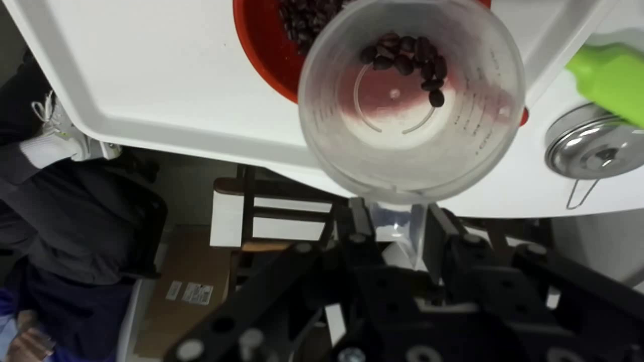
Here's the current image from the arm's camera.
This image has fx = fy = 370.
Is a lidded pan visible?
yes
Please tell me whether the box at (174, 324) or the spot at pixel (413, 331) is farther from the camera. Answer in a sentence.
I'd go with the box at (174, 324).
